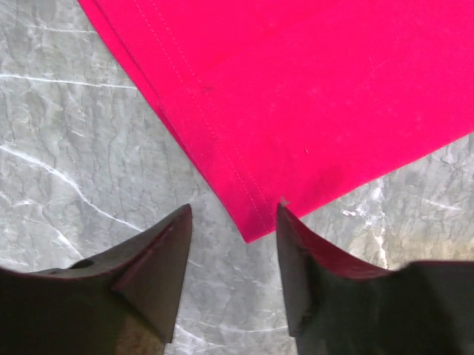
Along the line the hand is pointing, how far ahead of the fingertips does the fabric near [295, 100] lie?
=> about 1.7 inches
Could you work out how far sideways the hand has to go to line up with the fabric?
=> right by 1.2 inches
